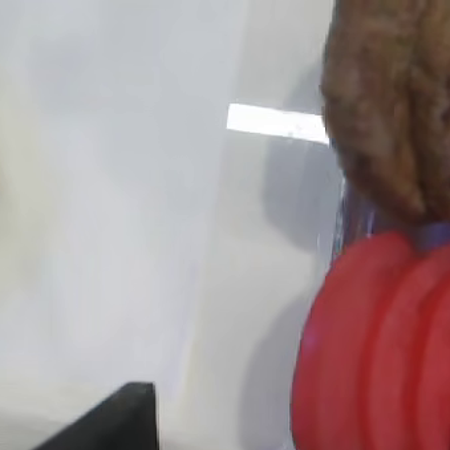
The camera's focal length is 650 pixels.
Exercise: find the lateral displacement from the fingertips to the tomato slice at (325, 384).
right: 0.2 inches
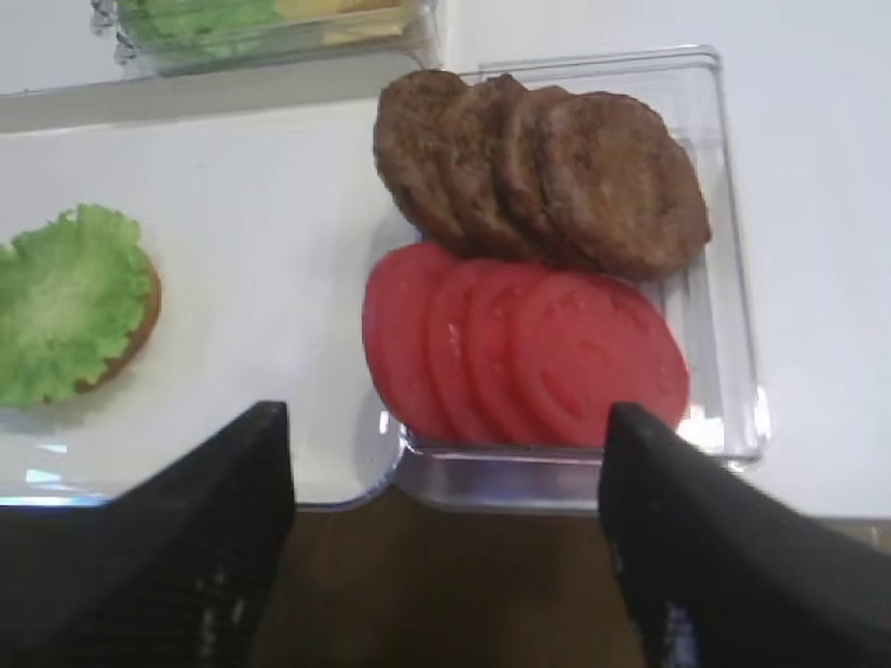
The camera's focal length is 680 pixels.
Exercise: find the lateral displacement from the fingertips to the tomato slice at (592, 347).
right: 2.3 inches
